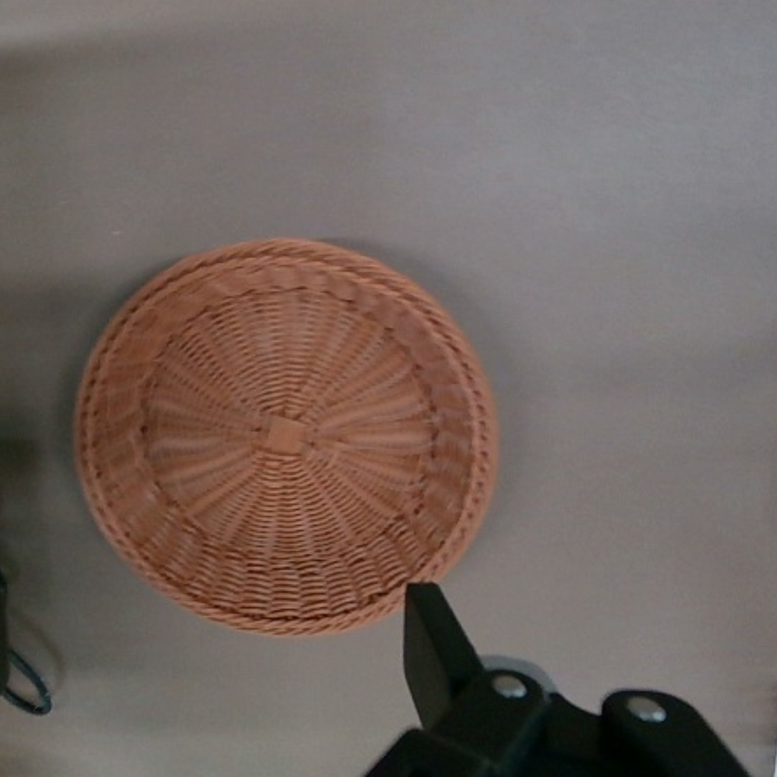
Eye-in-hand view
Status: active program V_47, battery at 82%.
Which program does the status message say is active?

V_47

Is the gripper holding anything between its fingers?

No, nothing visible

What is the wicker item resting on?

The wicker basket is resting on a plain grey surface.

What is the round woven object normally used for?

It is normally used for holding or serving things such as bread or fruit.

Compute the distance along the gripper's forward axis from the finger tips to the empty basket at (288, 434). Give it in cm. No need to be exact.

Around 34 cm

